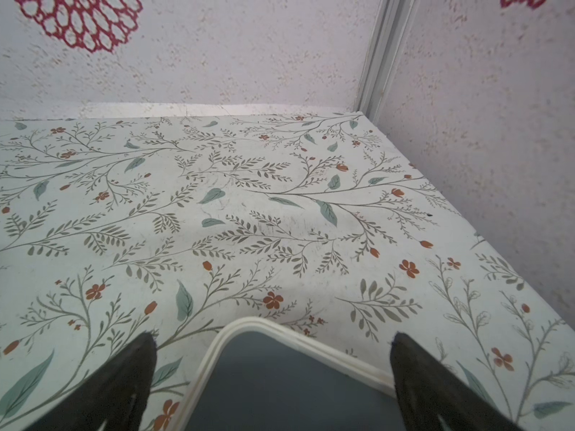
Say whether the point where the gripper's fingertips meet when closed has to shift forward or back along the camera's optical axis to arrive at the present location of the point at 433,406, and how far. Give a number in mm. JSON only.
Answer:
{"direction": "back", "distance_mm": 19}

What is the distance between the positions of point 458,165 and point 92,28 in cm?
54.5

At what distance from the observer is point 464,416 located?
2.57 inches

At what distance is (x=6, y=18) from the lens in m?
0.302

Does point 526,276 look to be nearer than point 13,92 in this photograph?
Yes

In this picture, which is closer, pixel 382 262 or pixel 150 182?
pixel 382 262

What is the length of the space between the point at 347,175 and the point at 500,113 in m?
0.168

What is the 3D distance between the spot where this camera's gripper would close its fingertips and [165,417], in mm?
102

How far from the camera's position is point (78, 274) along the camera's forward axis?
19.1 centimetres

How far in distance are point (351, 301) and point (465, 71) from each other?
30.1cm

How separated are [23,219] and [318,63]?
464 millimetres

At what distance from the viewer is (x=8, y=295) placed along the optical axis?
17.2 cm

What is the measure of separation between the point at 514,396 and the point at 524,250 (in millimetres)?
156

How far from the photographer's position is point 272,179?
0.310 meters

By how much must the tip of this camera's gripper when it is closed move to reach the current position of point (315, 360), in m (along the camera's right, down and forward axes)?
(0.020, 0.022, 0.034)

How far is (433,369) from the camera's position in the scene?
0.257 feet

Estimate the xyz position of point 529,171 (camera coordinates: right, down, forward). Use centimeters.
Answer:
(23.8, -4.1, 25.3)

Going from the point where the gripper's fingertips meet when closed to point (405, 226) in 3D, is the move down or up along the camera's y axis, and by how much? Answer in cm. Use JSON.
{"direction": "up", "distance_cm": 3.8}

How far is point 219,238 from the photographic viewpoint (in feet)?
0.773

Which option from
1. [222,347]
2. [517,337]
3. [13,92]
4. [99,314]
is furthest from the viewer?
[13,92]

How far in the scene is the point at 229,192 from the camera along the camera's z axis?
283 mm

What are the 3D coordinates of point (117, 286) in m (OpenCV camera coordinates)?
(-0.139, 0.053, 0.188)

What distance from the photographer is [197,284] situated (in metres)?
0.199

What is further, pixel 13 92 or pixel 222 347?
pixel 13 92

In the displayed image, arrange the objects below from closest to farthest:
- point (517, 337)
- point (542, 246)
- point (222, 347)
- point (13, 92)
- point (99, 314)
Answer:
point (222, 347) → point (99, 314) → point (517, 337) → point (542, 246) → point (13, 92)

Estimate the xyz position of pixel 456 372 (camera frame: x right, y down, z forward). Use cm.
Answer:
(11.4, 9.9, 17.2)

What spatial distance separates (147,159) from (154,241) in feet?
0.462
